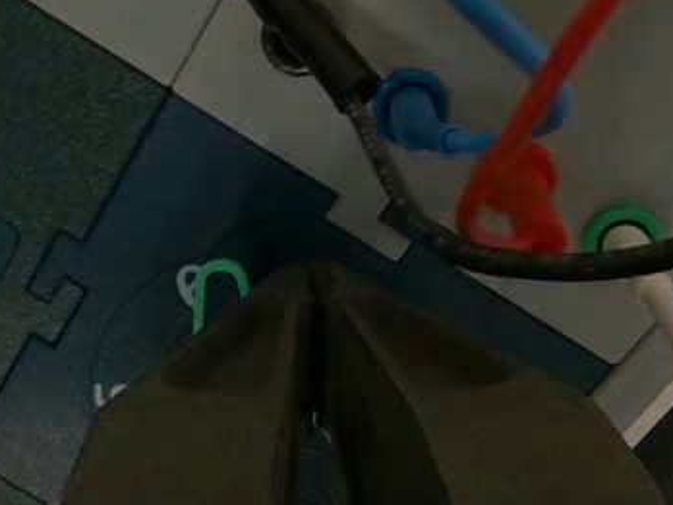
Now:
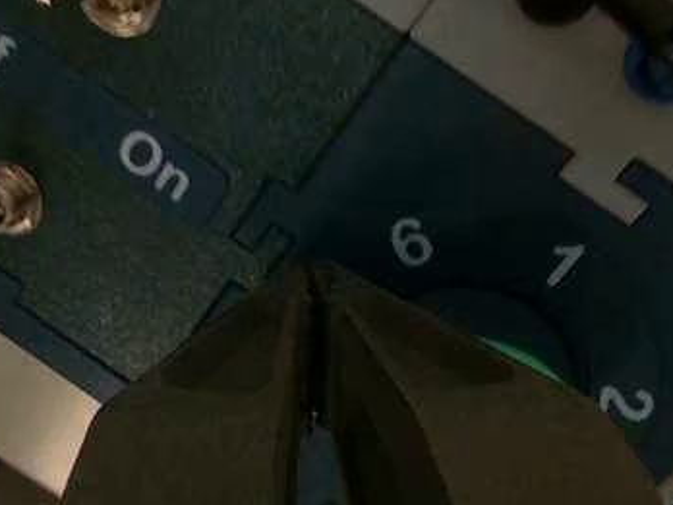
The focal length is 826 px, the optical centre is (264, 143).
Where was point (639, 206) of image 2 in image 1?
[402, 243]
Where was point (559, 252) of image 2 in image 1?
hidden
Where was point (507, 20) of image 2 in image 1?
[261, 71]
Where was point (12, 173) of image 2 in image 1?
out of view
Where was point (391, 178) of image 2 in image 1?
[171, 227]
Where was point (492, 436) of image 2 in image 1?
on the gripper
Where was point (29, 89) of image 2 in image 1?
out of view
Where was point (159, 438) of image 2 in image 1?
on the gripper
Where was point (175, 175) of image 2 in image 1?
out of view
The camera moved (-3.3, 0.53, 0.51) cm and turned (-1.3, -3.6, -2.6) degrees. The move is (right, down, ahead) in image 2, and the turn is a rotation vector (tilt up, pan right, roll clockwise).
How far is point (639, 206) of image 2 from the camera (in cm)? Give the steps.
In image 1: (402, 243)
Lens distortion: small
Without the rotation = (402, 243) rotated by (1.3, 3.6, 2.6) degrees = (451, 233)
Parallax in x = 451 - 639 = -188 px
Pixels from centre = 451 - 264 = 187 px
Depth = (focal length * move right - pixels from centre * move ahead) / parallax = (826 * (-3.3) - 187 * 0.51) / (-188) = (-2725.8 - 95.37) / (-188) = -2821.17 / (-188) = 15.0 cm
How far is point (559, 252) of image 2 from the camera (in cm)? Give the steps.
In image 1: hidden, so can't triangulate
Depth by eye ≈ 15.4 cm
